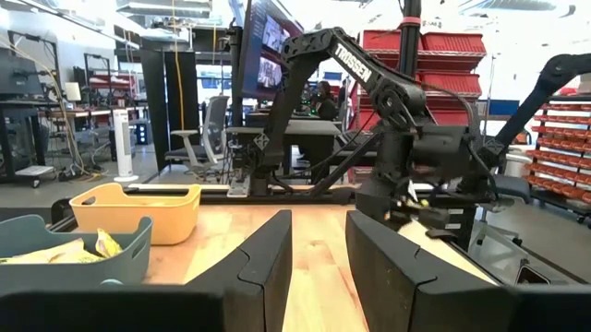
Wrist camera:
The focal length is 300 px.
**Question:** Is the target, the yellow packet at <107, 247>, left or right of where the fingers are? Answer in a sentence.
**Answer:** To reach the yellow packet at <107, 247>, the hand has to go left.

**Question:** by how far is the yellow packet at <107, 247> above or below the gripper axis in the wrist cam image
Answer in a sentence.
**Answer:** In the eye-in-hand camera, the up/down gap between the gripper's aim and the yellow packet at <107, 247> is 0.186 metres down.

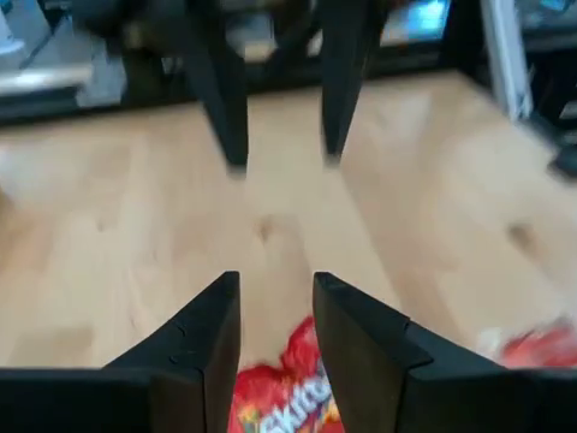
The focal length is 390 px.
**Question:** by how far is the red candy packet at <284, 403> above or below the gripper axis in the wrist cam image
Answer in a sentence.
**Answer:** In the eye-in-hand camera, the up/down gap between the gripper's aim and the red candy packet at <284, 403> is 0.090 metres down.

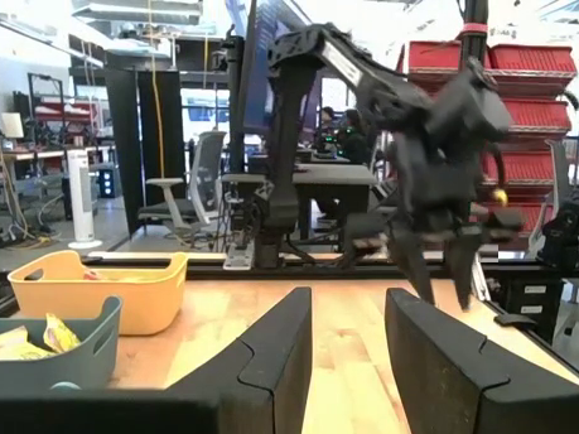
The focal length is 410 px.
**Question:** by how far is the yellow packet at <59, 338> above or below the gripper axis in the wrist cam image
Answer in a sentence.
**Answer:** In the eye-in-hand camera, the up/down gap between the gripper's aim and the yellow packet at <59, 338> is 0.186 metres down.

